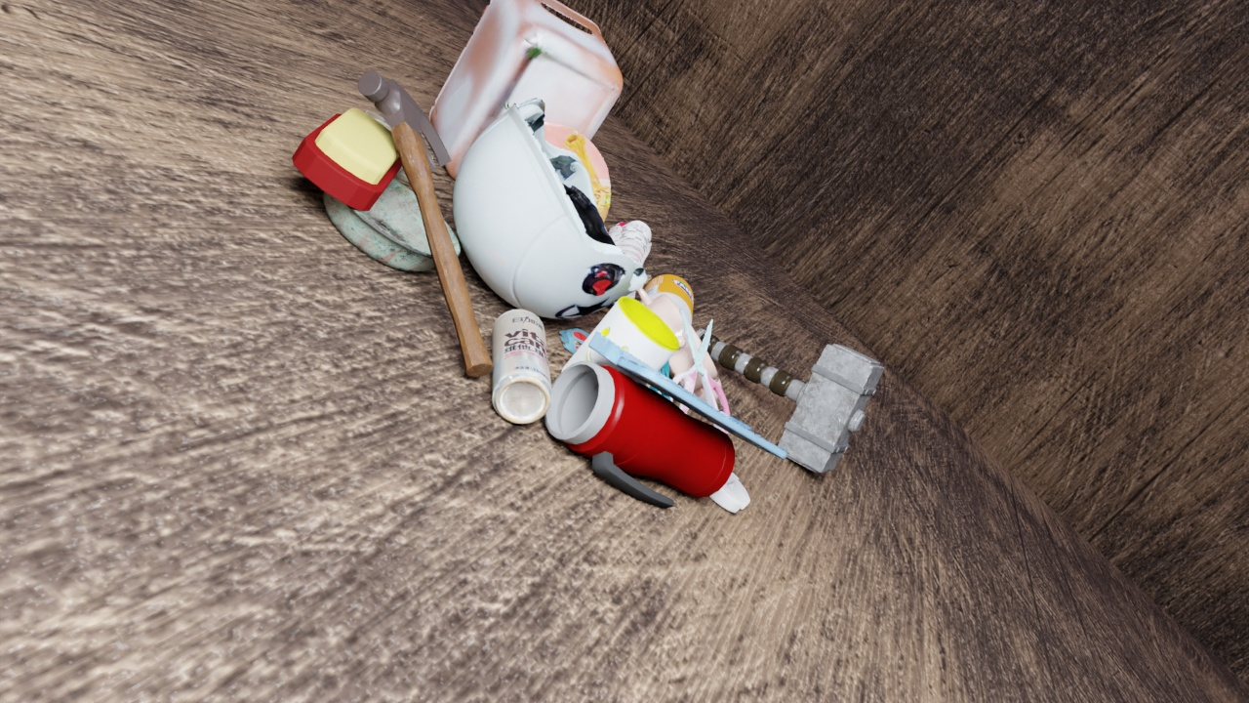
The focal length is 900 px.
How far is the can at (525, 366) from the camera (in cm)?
83.9
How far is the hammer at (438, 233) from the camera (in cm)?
85.3
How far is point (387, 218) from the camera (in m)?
0.889
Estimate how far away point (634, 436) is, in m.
0.825
